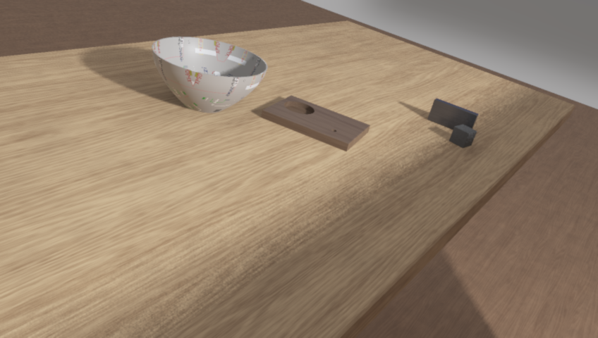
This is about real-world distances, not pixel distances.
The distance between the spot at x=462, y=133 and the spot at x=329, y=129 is 210 millimeters.
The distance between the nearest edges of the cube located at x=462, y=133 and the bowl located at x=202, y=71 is 289 millimeters.
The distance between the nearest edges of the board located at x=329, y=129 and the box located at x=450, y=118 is 151 millimeters.
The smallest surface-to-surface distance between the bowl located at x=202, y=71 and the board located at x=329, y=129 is 29 millimeters.
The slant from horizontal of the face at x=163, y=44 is 78°.
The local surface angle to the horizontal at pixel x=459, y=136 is 90°.
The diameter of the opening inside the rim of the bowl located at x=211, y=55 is 142 millimeters.
